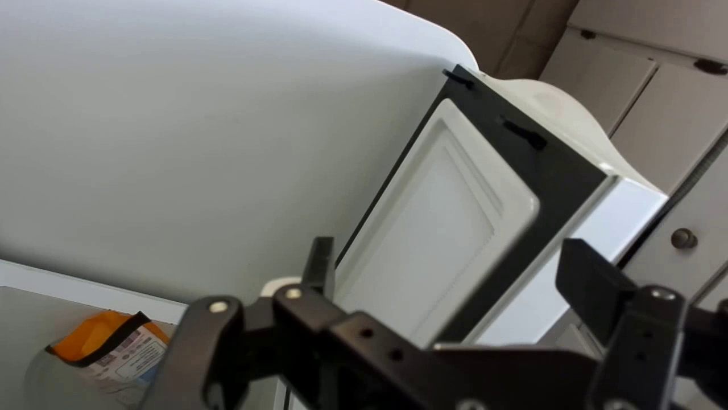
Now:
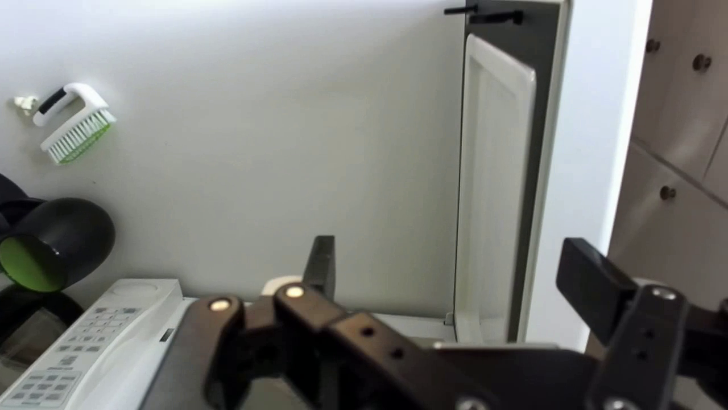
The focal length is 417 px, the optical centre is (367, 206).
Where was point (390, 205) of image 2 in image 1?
[255, 209]
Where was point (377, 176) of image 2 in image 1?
[248, 176]
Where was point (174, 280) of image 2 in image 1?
out of view
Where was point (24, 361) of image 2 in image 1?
out of view
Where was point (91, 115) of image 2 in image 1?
out of view
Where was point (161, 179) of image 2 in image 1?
out of view
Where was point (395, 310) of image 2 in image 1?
hidden
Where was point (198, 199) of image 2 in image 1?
[25, 147]
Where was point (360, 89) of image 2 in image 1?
[249, 84]
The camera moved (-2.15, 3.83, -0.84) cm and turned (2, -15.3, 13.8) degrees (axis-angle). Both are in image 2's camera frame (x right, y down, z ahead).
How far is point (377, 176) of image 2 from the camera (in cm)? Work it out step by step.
Same point in image 1: (248, 176)
Lens distortion: small
Without the rotation = (248, 176) rotated by (-2, 15.3, -13.8) degrees = (360, 206)
Disparity in y = 206 − 176 = 30 px
Pixels from centre = 206 − 206 = 0 px
Depth = (focal length × move down − pixels from centre × move ahead) / disparity = (417 × 3.83 − 0 × (-0.84)) / 30 = (1597.11 − 0) / 30 = 1597.11 / 30 = 53.2 cm
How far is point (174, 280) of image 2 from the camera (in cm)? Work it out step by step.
Same point in image 1: out of view, so can't triangulate
Depth by eye ≈ 61.3 cm
